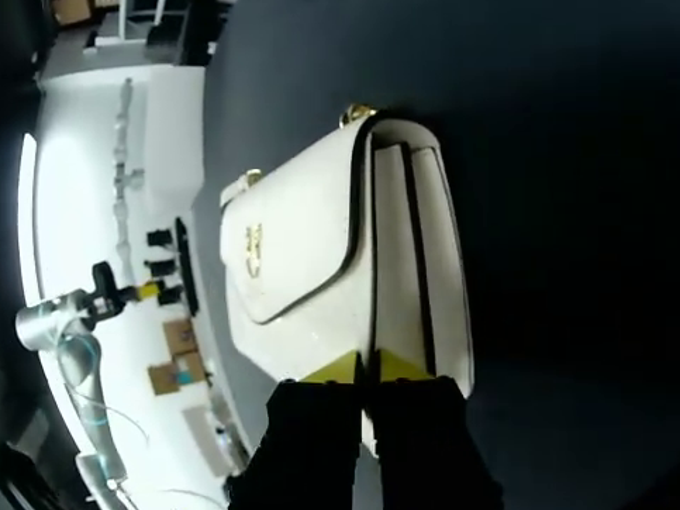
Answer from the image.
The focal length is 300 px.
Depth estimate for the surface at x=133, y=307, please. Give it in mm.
2330 mm
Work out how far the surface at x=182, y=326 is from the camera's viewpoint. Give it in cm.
251.9 cm
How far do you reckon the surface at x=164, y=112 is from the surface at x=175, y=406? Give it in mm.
3111 mm
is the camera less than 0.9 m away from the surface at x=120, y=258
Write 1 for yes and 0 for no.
0
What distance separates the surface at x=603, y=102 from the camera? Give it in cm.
6.1 cm
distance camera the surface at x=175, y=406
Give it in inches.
100.6 in
